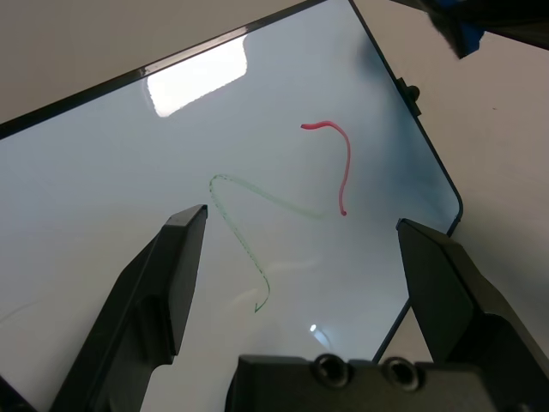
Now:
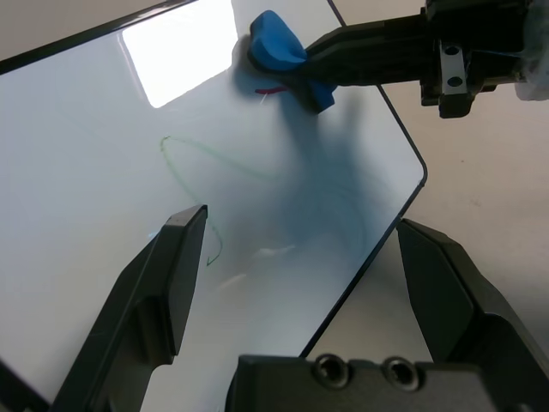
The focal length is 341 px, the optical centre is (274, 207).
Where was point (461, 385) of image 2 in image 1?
on the gripper
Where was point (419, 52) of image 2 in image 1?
moved
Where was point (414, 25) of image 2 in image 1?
moved
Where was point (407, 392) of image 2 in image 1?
on the gripper
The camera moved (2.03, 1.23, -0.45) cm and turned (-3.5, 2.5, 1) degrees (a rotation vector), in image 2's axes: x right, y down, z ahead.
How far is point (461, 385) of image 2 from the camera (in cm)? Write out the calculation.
In image 1: it moves with the camera, so can't triangulate
Depth by eye ≈ 5.8 cm
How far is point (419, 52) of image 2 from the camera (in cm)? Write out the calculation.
In image 1: it moved, so can't triangulate
Depth by eye ≈ 18.6 cm
